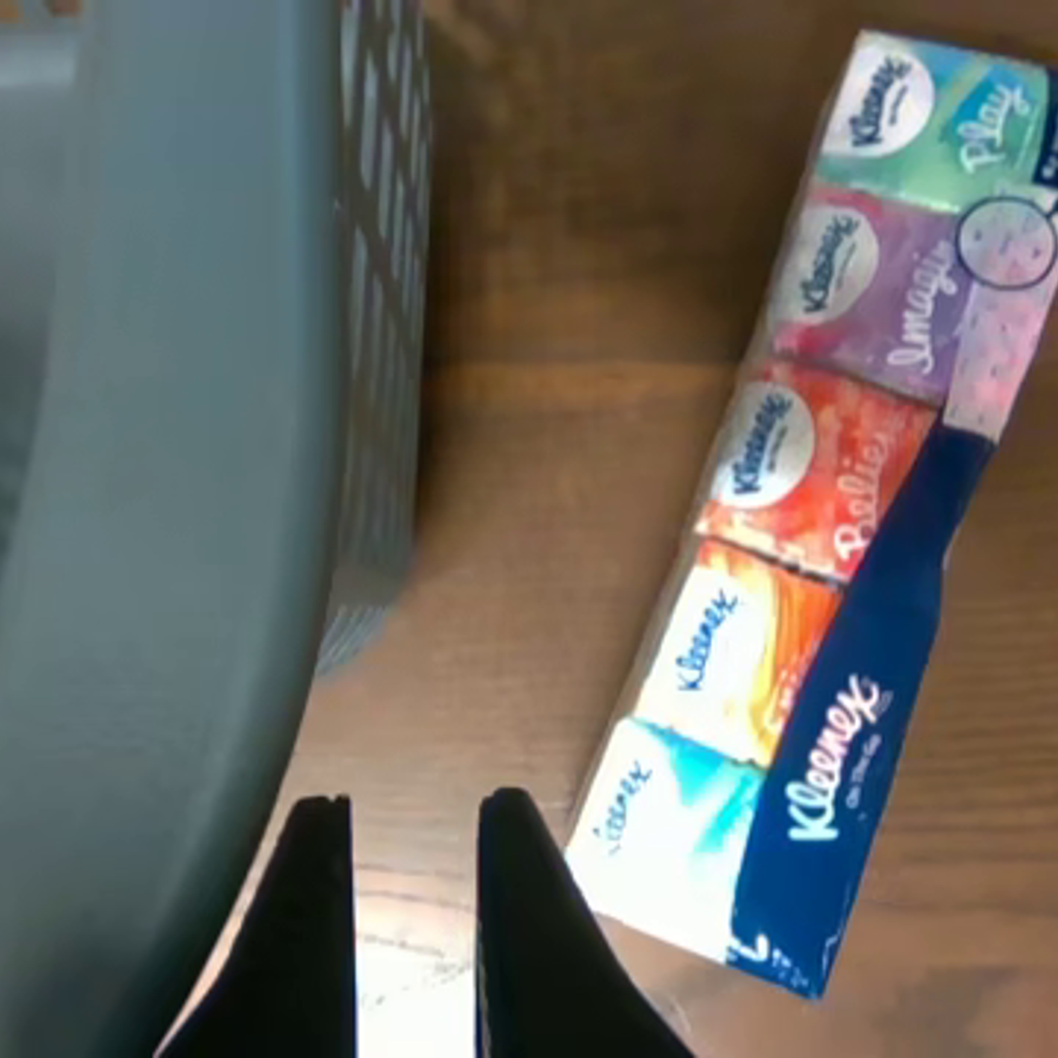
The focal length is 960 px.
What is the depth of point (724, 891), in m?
0.250
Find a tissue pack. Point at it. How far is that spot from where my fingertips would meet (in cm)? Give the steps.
Where the fingertips would meet: at (424, 874), depth ~ 9.5 cm
Tissue pack: at (833, 559), depth ~ 25.3 cm
Ahead = object depth - fingertip depth = 25.3 - 9.5 = 15.8 cm
Right of the fingertips ~ 10.8 cm
Down from the fingertips ~ -2.5 cm
Straight-line distance = sqrt(ahead**2 + right**2 + down**2) = sqrt(15.8**2 + 10.8**2 + (-2.5)**2) = 19.3 cm
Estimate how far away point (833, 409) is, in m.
0.258
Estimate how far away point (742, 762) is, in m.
0.254
